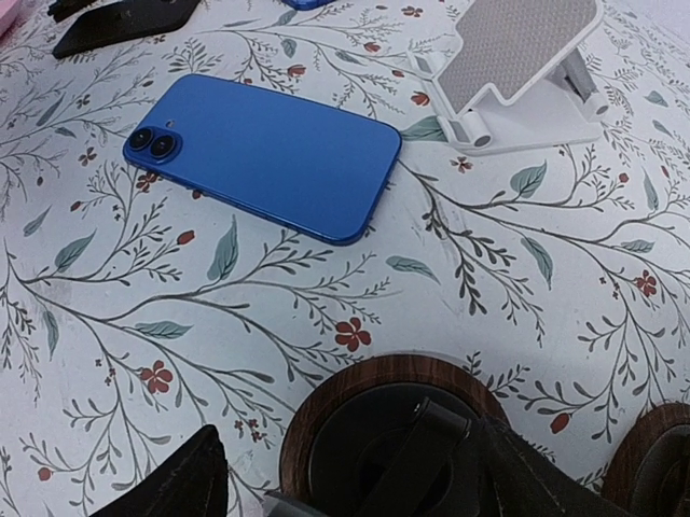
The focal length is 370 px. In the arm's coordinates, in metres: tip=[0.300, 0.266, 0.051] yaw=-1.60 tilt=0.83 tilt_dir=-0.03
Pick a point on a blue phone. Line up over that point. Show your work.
Blue phone: pixel (305, 164)
Spot straight below the gripper: (351, 433)
Gap right in the image ≈ -0.019 m
Gap up in the image ≈ 0.117 m
Image right, in the arm's axes = (cos(yaw), sin(yaw)) = (cos(-1.60), sin(-1.60)) = (-0.029, -1.000)
Image up, in the arm's axes = (-sin(yaw), cos(yaw)) = (1.000, -0.029)
Move = gap right · image right + gap up · image up = -0.019 · (-0.029, -1.000) + 0.117 · (1.000, -0.029) = (0.118, 0.016) m
Target = tip + move = (0.300, 0.266) + (0.118, 0.016) = (0.418, 0.282) m
Distance to move = √(0.118² + 0.016²) = 0.119 m
Lined up before the move (within 0.02 m)? 0.119 ≥ 0.02, so no
